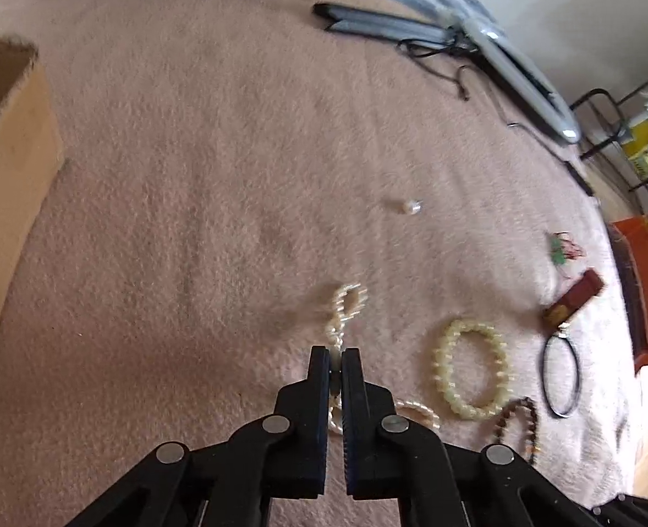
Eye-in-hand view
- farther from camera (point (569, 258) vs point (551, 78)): Point (551, 78)
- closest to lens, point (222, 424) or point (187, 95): Point (222, 424)
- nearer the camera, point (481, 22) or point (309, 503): Point (309, 503)
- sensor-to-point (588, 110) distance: 149 centimetres
